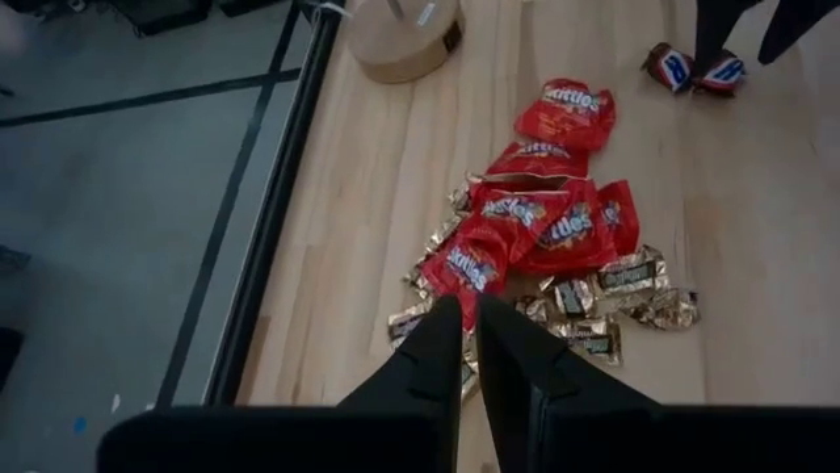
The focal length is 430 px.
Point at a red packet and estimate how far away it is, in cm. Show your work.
Location: (567, 120)
Endpoints: (532, 104), (612, 125)
Size in the image = √((612 − 532)² + (125 − 104)²) = 83 px
Real size ≈ 7.4 cm
Depth = focal length × real size / size in the image = 430 × 7.4 / 83 = 38.3 cm
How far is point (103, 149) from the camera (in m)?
2.25
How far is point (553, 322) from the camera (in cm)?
32.1
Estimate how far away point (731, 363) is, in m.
0.28
